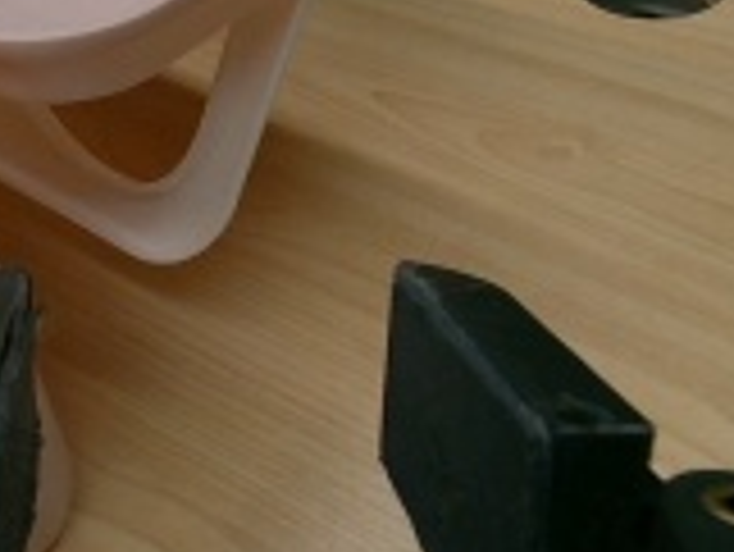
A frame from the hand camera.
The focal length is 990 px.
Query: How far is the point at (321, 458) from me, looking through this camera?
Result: Roughly 25.0 cm.
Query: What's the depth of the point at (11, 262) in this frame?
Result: Roughly 29.4 cm.
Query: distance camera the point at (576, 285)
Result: Roughly 28.7 cm.
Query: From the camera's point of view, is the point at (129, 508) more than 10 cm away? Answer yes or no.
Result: Yes.
